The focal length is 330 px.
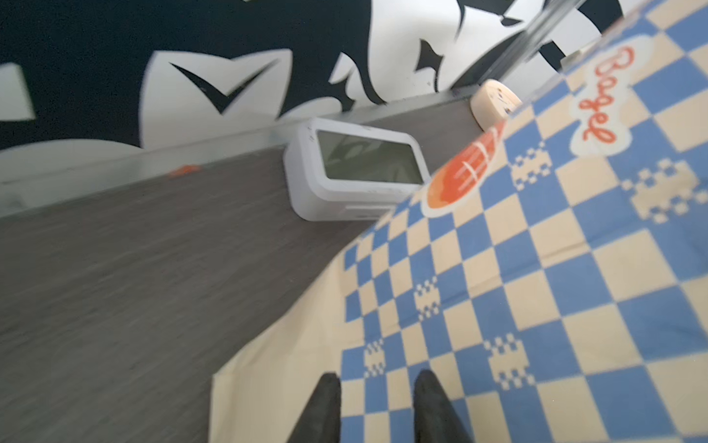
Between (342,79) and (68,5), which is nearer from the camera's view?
(68,5)

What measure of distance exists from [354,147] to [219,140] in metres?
0.127

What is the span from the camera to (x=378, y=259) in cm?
14.4

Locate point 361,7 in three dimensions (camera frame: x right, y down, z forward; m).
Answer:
(0.008, -0.183, 0.291)

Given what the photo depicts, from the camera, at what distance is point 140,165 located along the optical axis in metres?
0.264

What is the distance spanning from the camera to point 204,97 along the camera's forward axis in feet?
0.869

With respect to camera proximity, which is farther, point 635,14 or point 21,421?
point 21,421

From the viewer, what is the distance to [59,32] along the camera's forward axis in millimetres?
175

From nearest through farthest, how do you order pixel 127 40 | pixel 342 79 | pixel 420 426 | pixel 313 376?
1. pixel 420 426
2. pixel 313 376
3. pixel 127 40
4. pixel 342 79

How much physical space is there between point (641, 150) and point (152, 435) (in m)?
0.241

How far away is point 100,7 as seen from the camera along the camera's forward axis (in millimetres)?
176

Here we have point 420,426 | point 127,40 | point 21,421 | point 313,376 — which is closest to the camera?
point 420,426

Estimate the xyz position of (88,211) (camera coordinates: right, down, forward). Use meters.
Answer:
(-0.166, -0.007, 0.218)

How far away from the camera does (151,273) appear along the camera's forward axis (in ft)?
0.715

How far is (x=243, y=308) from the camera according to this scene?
23.4cm

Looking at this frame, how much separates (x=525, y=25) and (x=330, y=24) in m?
0.479

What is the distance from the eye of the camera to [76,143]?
0.230 metres

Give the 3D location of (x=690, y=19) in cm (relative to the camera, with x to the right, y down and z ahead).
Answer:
(8.6, -4.8, 7.5)

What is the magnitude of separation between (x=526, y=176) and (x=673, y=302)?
0.050 metres

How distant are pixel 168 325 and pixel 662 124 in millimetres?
245

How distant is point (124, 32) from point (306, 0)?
0.410 ft

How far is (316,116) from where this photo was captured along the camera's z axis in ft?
1.265
